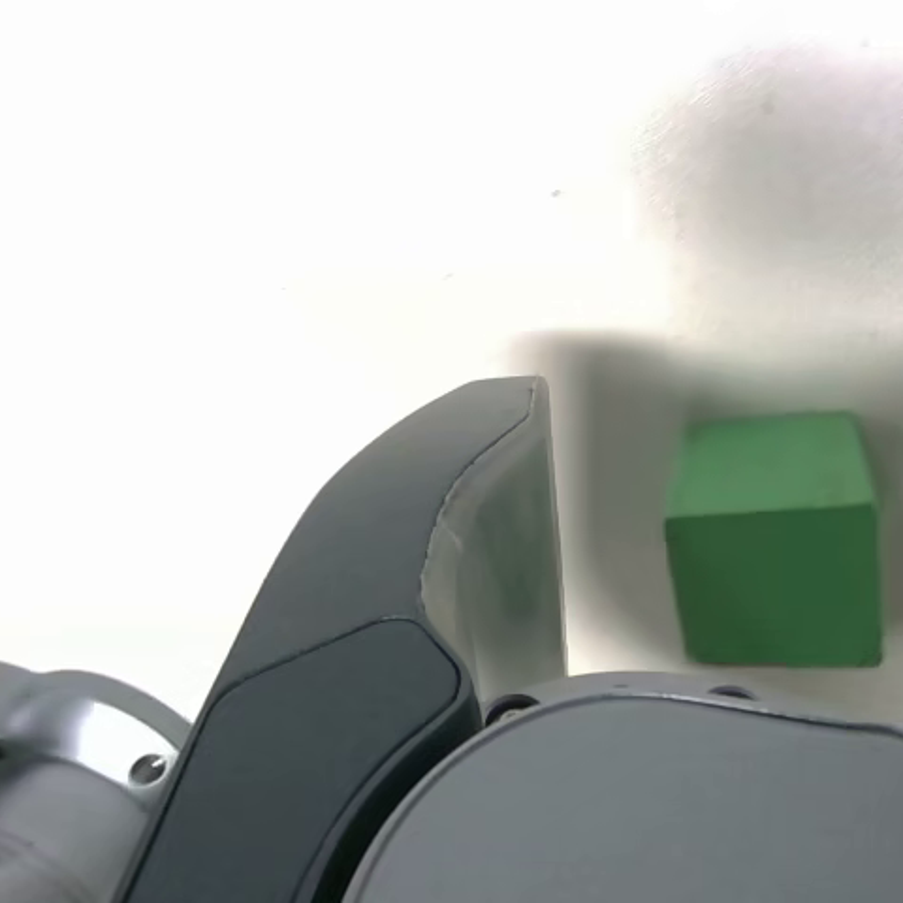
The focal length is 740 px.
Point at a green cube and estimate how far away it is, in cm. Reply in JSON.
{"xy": [774, 546], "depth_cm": 14.3}
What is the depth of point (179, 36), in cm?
16.3
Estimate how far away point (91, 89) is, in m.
0.17
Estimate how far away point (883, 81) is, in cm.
13.4
